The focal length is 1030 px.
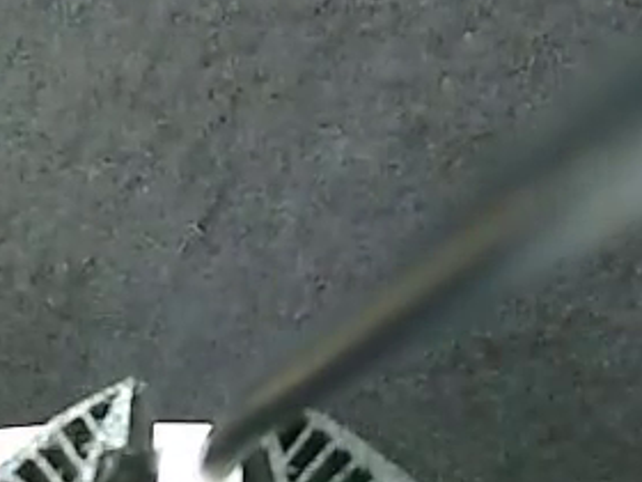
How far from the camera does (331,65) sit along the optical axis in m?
0.175

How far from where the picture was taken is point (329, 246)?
167 mm

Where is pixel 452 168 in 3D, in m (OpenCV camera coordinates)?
(0.021, -0.011, 0.165)

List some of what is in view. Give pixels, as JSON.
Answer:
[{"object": "black cord", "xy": [574, 180]}]

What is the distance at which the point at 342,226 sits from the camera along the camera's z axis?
0.550 feet

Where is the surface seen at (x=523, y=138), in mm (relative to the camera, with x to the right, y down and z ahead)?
(31, -16, 161)

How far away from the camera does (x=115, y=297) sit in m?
0.174

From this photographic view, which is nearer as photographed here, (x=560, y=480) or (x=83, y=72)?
(x=560, y=480)

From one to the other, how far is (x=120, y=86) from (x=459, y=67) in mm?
60

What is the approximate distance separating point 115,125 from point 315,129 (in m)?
0.036

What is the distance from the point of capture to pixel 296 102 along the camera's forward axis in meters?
0.175

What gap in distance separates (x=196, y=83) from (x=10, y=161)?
37 millimetres

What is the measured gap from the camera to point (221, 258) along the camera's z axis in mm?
171

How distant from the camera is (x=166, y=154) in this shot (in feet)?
0.585

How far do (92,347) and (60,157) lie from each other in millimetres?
35

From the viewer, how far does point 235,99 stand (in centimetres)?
17.8

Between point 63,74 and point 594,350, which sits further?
point 63,74
